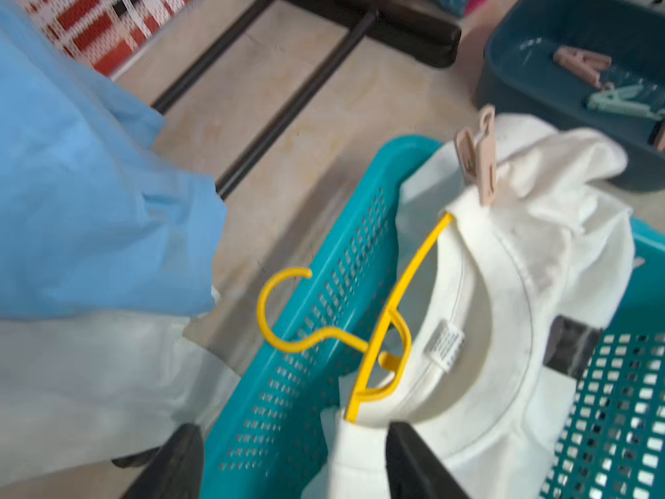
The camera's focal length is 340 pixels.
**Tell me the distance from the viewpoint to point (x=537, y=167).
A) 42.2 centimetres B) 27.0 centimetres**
B

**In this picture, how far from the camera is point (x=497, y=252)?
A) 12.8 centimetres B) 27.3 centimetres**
B

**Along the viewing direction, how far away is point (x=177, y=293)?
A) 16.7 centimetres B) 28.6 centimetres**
B

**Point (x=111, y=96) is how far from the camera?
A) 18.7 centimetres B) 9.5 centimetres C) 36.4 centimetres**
C

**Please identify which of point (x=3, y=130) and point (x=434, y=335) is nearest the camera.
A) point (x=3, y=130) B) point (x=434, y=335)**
A

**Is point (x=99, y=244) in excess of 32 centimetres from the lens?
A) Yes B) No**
B

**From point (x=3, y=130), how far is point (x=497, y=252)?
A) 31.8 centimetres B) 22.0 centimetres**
A

